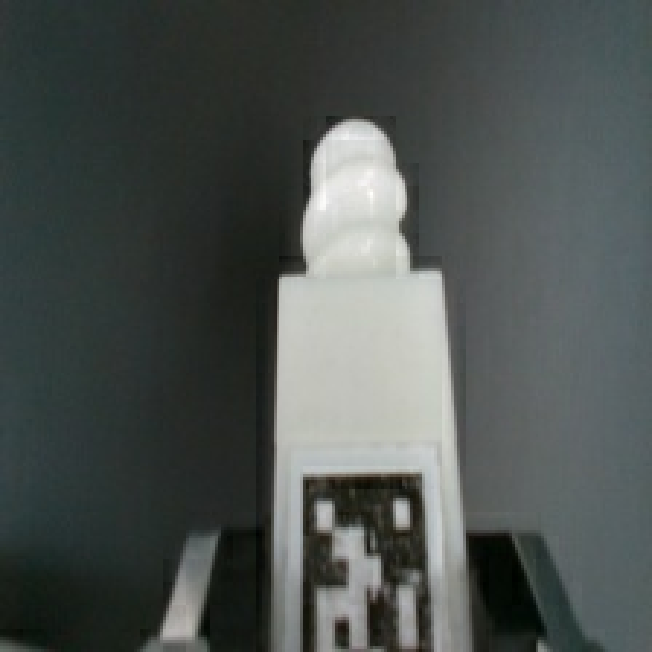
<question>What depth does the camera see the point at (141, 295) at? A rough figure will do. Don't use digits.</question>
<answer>six inches</answer>
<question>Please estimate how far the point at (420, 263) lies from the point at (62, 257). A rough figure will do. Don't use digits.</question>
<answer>five inches</answer>
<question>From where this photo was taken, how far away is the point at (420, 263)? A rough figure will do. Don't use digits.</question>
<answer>six inches</answer>
